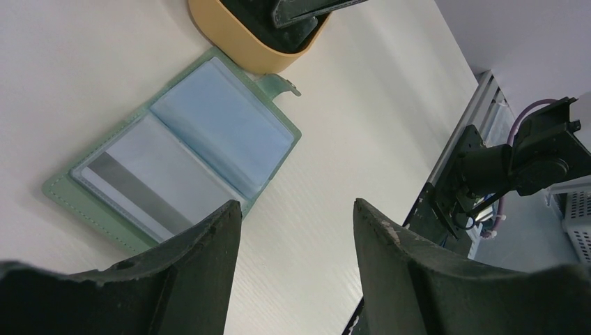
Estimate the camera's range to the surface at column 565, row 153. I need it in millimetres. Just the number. 314
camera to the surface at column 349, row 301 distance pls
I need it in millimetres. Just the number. 270
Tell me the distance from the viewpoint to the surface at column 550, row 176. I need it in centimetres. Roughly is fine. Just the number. 33
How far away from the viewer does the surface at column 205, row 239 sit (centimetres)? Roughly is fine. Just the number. 9
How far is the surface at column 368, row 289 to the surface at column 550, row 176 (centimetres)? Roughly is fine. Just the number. 33
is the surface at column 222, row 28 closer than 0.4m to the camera yes
